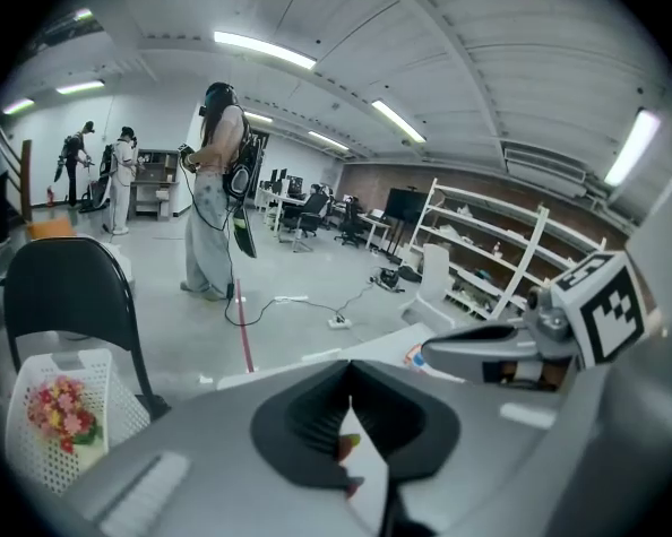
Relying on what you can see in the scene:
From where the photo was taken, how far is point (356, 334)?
131.8 cm

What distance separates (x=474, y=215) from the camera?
2.652 meters

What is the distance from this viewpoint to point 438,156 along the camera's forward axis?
3.289 m

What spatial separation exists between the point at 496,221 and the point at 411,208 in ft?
5.826

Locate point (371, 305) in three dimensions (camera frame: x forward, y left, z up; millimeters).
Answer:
(1804, -387, -408)

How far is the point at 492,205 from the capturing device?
2163 millimetres

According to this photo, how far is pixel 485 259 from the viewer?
2.429m

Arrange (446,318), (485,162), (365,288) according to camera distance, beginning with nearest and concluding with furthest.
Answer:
(446,318), (365,288), (485,162)

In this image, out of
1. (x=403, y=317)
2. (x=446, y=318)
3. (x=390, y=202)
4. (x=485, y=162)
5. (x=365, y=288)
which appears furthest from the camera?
(x=390, y=202)

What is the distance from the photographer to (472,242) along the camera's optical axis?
236.1 cm

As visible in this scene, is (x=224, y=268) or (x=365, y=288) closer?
(x=224, y=268)

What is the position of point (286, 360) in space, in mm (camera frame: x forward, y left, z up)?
(933, 302, -548)

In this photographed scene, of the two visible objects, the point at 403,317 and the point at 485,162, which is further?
the point at 485,162

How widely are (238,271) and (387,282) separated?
6.328ft

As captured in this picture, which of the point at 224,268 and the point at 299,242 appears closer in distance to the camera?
the point at 224,268

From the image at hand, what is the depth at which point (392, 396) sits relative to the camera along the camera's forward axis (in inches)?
2.69

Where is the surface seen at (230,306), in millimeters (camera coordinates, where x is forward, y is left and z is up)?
(1193, 819, -289)

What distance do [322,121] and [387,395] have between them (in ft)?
17.265

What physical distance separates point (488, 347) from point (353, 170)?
6.691 meters

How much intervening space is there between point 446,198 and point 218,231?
3.976 meters

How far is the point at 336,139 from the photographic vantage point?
166.15 inches

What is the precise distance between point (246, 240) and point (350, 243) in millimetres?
3384

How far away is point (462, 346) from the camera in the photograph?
11.4 cm
